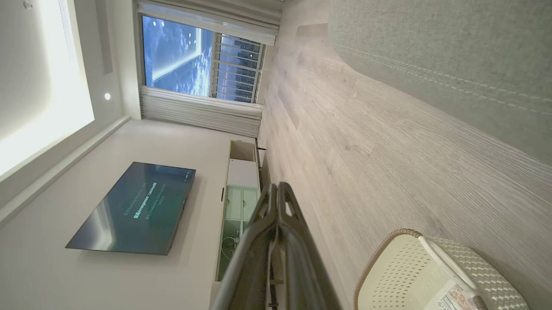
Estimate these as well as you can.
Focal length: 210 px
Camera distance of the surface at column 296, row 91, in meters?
1.856m
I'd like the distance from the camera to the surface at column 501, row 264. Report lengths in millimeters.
363mm
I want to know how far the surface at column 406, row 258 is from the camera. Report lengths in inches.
18.6in
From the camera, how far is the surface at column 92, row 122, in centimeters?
296.0cm
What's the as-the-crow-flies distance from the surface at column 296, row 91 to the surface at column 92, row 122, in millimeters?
2979mm
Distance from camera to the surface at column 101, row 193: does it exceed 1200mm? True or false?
True
